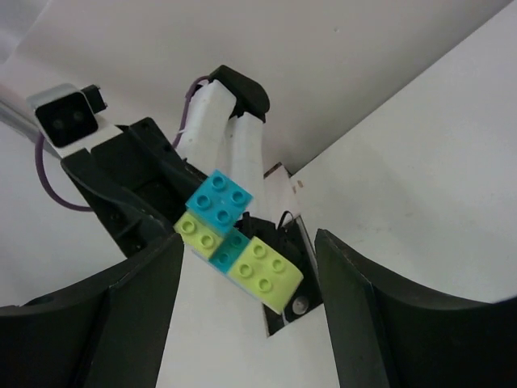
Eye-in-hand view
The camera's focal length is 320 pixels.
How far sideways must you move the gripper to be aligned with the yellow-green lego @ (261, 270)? right: 0.6 cm
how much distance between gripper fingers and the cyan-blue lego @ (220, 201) about 5.9 cm
